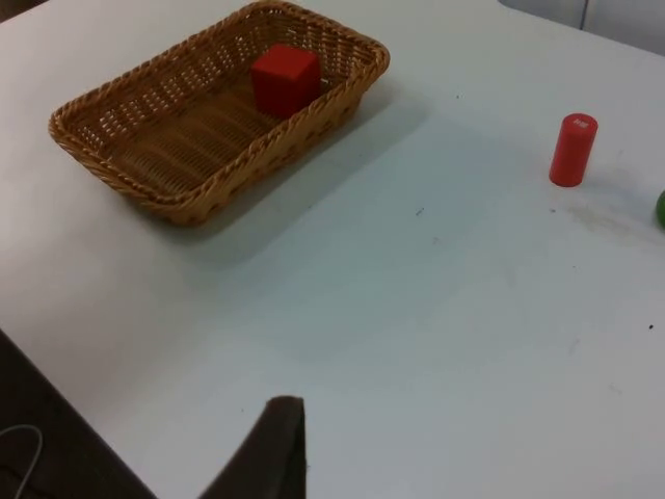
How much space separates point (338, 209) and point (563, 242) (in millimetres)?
193

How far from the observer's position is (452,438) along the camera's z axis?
41.9cm

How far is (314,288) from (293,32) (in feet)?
1.077

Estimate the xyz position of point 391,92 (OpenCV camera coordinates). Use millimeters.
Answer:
(64, -189, 683)

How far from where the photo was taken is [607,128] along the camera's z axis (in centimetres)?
62.0

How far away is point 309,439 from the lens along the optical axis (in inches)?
16.72

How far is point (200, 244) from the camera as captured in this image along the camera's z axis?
0.551 metres

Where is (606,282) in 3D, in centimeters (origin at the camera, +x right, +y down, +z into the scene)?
(21.4, 1.1, 49.6)

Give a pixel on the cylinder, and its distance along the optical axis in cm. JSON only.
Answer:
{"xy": [572, 151], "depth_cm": 54.0}

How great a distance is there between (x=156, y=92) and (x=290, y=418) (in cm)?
59.6

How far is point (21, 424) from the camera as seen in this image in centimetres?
120.0

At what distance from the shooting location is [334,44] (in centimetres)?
66.2

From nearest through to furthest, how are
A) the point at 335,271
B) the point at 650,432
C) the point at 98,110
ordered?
the point at 650,432
the point at 335,271
the point at 98,110

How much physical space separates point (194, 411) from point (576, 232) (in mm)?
338

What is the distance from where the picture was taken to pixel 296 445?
0.093 metres

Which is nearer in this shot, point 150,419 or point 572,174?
point 150,419

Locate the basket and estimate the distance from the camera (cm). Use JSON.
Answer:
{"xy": [286, 143], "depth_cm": 57.6}

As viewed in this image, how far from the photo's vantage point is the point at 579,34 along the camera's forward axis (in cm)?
73.4

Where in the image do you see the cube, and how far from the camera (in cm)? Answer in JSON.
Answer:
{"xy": [283, 78], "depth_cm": 59.9}

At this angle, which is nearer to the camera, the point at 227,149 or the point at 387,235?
the point at 387,235
